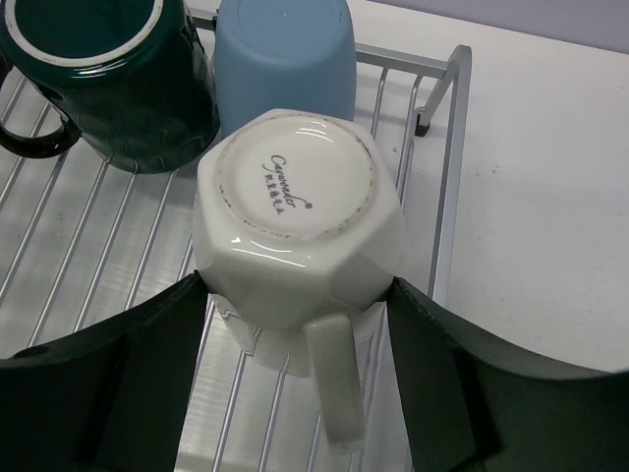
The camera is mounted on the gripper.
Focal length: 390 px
If the image is revealed gradually from the bottom up, which of the cream hexagonal ceramic mug near <298, 238> or the dark teal mug near <121, 66> appears first? the cream hexagonal ceramic mug
From the camera's view, is it untrue that the dark teal mug near <121, 66> is not to the left of the blue mug near <285, 53>? yes
If I tell someone standing where the camera is to look left of the blue mug near <285, 53> to find the dark teal mug near <121, 66>, is that correct advice? yes
If the items were numbered upward starting from the bottom of the picture, which of the cream hexagonal ceramic mug near <298, 238> or the dark teal mug near <121, 66> gets the smaller number? the cream hexagonal ceramic mug
